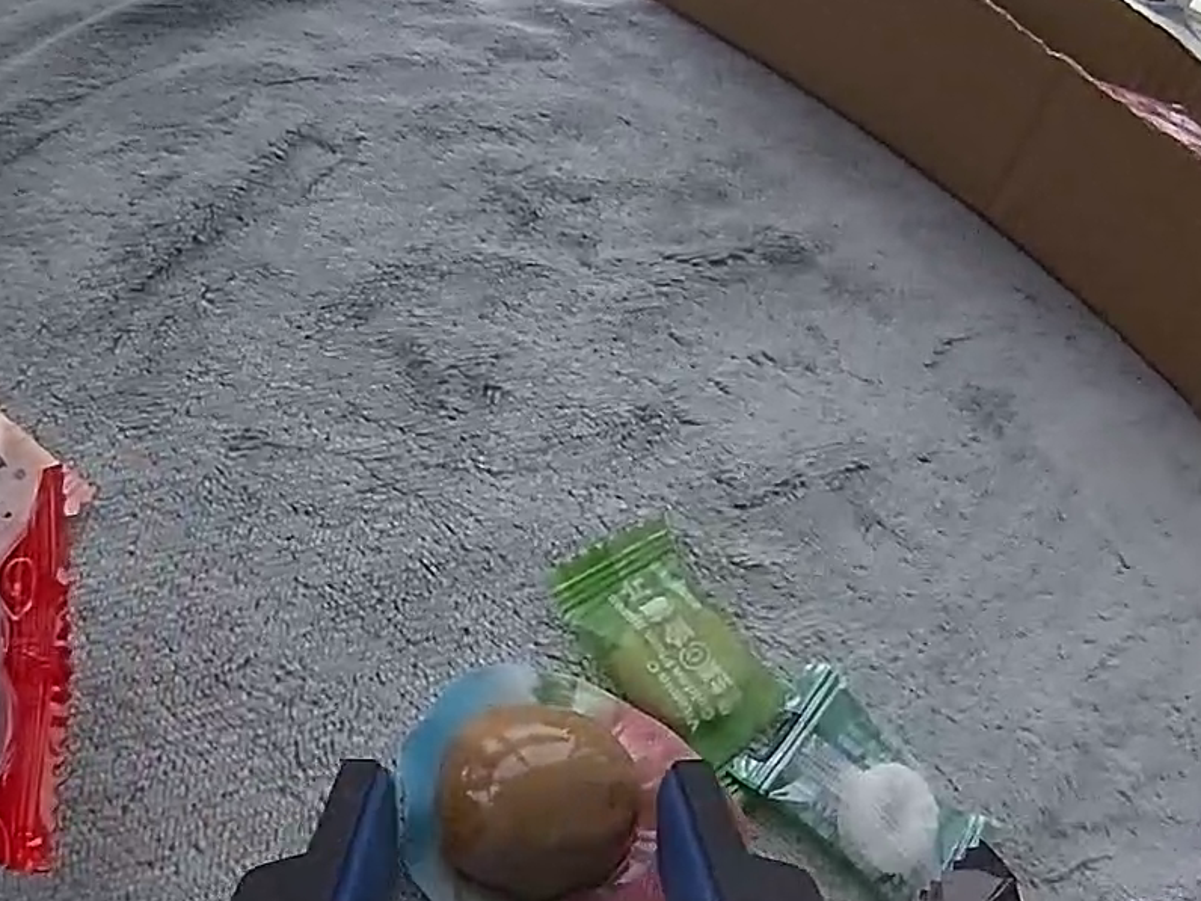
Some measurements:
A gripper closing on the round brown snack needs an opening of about 0.026 m.
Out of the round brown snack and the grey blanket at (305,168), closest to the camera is the round brown snack.
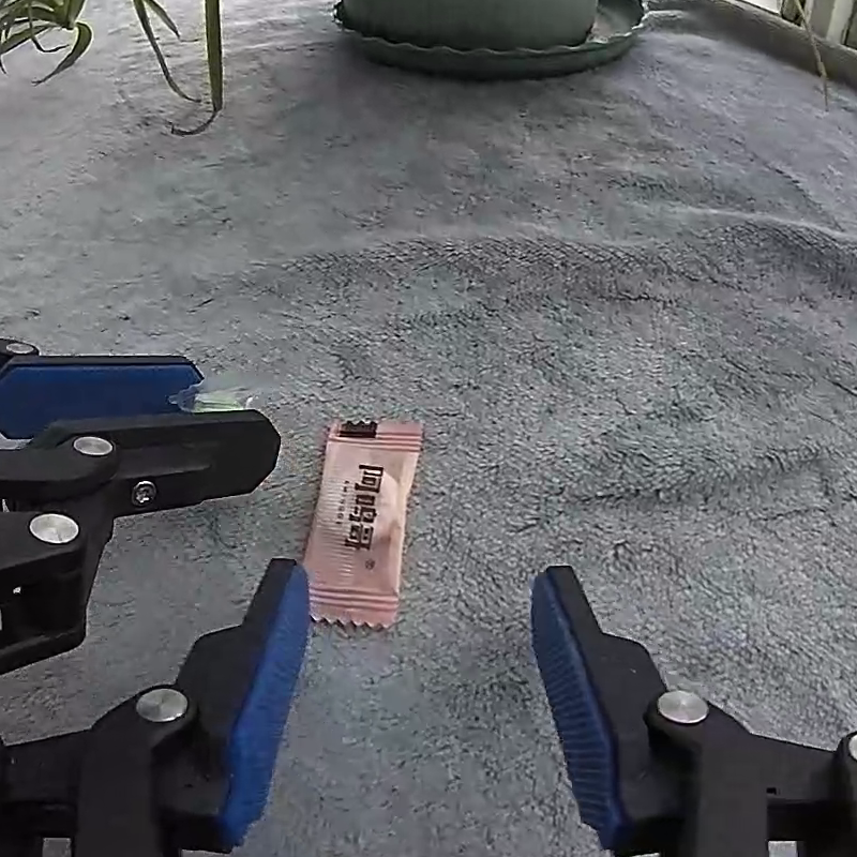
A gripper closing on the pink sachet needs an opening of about 0.020 m.
